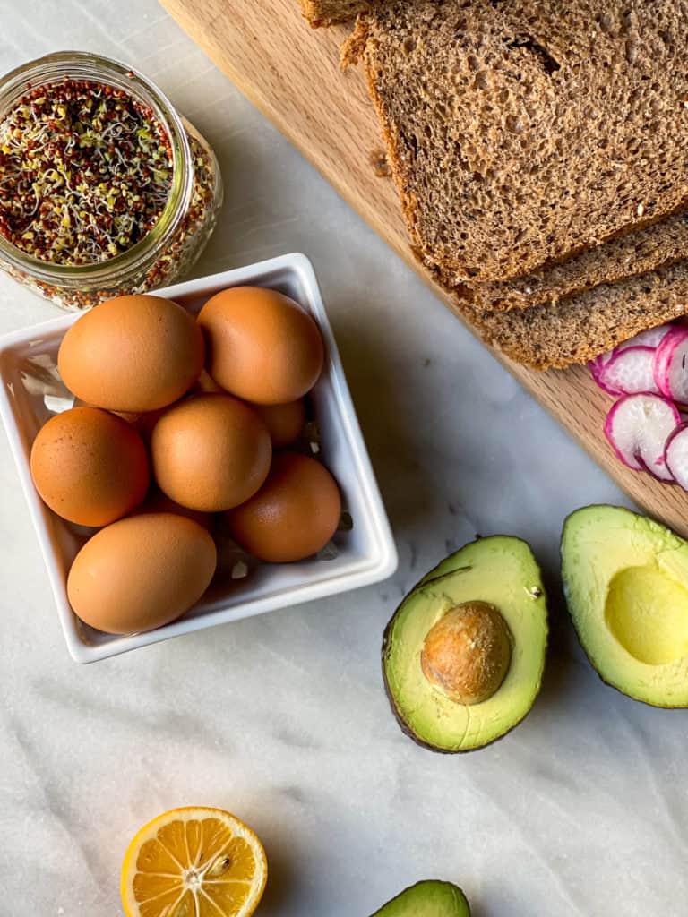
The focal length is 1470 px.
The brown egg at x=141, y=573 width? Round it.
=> 4 cm
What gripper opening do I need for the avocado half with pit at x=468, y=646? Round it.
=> 6 cm
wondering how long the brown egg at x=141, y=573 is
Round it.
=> 6 cm
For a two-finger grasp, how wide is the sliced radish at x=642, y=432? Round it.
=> 3 cm
